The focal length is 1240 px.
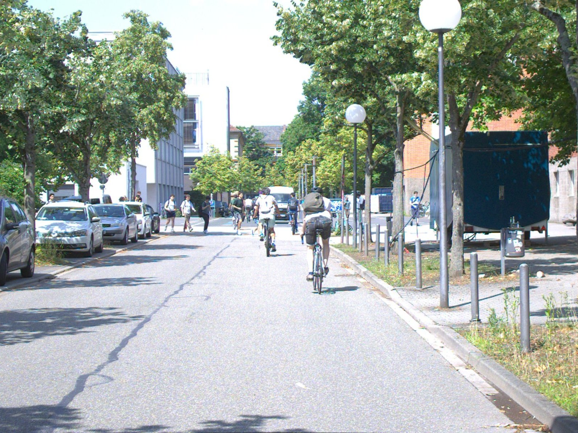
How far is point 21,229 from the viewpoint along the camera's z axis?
22.7 meters

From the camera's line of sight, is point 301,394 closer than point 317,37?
Yes

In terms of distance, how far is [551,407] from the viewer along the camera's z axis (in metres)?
8.64

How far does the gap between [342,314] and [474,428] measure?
7.75m

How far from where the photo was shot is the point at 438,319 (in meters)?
15.0

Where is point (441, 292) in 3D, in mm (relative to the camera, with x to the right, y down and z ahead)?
(2292, 1136, 18664)

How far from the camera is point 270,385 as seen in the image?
10056 mm

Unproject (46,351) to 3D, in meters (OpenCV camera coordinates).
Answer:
(-2.44, 1.35, 12.43)

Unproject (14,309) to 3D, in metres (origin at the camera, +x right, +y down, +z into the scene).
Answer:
(-3.84, 1.30, 17.30)

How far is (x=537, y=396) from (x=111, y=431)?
3107 millimetres

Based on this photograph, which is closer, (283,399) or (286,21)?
(283,399)

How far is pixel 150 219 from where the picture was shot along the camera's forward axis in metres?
47.7

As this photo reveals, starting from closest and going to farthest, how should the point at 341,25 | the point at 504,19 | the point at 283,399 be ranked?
the point at 283,399
the point at 504,19
the point at 341,25

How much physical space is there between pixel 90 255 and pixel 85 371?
917 inches

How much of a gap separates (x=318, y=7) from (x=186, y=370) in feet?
63.8

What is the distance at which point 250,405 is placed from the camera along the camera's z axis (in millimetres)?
9079

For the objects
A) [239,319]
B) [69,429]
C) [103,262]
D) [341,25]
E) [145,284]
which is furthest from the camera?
[103,262]

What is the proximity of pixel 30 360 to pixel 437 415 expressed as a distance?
4541 mm

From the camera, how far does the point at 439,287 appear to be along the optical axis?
19249 millimetres

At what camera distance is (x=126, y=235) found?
41.3 m

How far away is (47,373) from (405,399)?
3319 millimetres

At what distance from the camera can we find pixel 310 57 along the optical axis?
2955cm
